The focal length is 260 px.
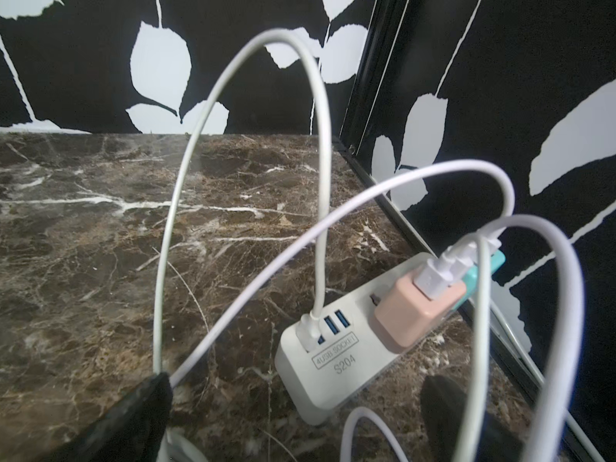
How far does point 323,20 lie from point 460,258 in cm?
35.4

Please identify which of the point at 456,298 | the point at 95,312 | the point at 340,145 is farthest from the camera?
the point at 340,145

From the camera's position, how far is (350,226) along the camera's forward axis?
291 millimetres

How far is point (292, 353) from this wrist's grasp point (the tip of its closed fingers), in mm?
60

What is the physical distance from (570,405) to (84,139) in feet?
1.856

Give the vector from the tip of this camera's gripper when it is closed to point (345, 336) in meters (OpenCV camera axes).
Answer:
(0.029, 0.010, 0.072)

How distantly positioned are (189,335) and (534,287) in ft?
0.990

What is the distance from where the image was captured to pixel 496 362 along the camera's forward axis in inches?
8.45

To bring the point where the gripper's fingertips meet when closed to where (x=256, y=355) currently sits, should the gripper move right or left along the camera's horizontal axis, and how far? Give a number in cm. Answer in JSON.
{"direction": "left", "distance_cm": 3.1}

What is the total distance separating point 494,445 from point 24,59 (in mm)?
476

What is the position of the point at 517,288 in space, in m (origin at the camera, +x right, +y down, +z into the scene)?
(0.202, 0.053, 0.264)

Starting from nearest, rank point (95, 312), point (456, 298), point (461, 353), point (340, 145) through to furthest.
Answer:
1. point (456, 298)
2. point (95, 312)
3. point (461, 353)
4. point (340, 145)

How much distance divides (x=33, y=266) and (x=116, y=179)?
11.5cm

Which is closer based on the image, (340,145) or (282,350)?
(282,350)

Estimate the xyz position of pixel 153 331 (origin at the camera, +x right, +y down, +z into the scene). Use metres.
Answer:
(-0.108, 0.065, 0.173)

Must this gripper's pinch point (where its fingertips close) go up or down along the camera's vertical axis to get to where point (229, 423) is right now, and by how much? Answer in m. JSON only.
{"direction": "down", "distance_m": 0.053}

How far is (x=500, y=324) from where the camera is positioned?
0.880ft

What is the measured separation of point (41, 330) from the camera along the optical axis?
159 millimetres

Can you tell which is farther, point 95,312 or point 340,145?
point 340,145

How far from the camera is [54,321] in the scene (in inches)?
6.46

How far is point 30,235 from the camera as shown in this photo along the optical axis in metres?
0.203

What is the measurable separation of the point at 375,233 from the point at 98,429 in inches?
10.45

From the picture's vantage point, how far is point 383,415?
16.8cm

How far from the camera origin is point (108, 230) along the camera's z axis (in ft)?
0.732

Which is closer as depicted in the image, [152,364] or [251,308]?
[152,364]

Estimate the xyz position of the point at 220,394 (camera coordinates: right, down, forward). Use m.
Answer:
(-0.055, 0.095, 0.156)

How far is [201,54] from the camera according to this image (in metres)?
0.327
